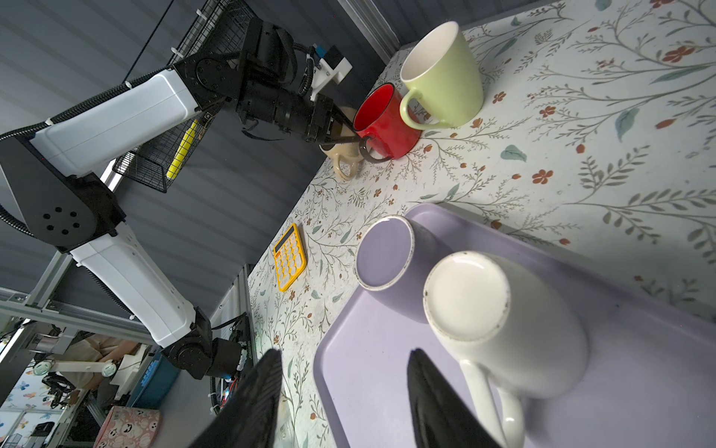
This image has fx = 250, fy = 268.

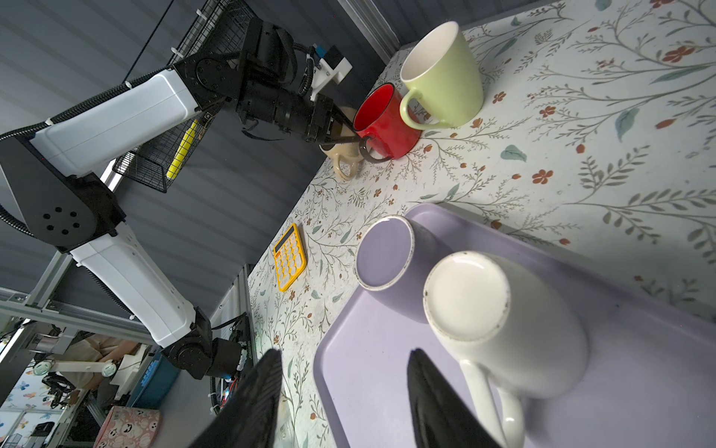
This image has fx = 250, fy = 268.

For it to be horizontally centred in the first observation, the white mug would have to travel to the left.
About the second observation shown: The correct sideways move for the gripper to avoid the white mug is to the left.
